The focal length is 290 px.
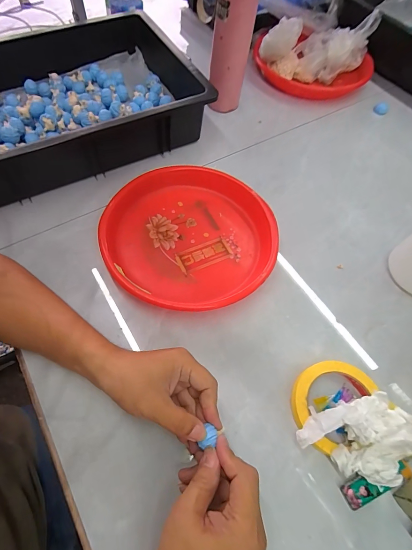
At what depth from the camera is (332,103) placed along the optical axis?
65.1 cm

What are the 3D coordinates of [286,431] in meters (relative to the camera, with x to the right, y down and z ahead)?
(0.092, 0.184, 0.336)

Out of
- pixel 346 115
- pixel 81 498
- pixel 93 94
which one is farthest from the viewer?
pixel 346 115

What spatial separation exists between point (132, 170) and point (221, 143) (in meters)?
0.182

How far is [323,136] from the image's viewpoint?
59.0 cm

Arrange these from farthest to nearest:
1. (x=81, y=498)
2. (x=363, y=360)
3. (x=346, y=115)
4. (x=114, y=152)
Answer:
(x=346, y=115), (x=114, y=152), (x=363, y=360), (x=81, y=498)

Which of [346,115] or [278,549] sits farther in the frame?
[346,115]

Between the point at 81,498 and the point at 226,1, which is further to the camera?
the point at 226,1

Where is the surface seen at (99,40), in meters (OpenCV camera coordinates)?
(-0.215, -0.463, 0.570)

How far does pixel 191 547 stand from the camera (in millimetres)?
216

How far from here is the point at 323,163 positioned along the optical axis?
553mm

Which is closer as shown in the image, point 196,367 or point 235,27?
point 196,367

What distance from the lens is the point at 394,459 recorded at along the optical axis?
0.301m

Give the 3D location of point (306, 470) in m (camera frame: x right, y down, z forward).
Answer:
(0.109, 0.217, 0.319)

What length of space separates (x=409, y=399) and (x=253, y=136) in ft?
1.640

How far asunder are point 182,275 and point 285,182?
0.262 metres

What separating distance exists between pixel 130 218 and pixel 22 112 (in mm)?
268

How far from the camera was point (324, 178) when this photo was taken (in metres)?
0.536

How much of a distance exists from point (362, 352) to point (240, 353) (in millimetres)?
161

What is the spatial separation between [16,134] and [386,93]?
2.500 ft

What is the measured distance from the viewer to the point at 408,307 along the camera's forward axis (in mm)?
429

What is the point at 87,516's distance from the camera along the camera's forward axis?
0.893 ft

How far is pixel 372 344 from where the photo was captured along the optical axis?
1.322 feet
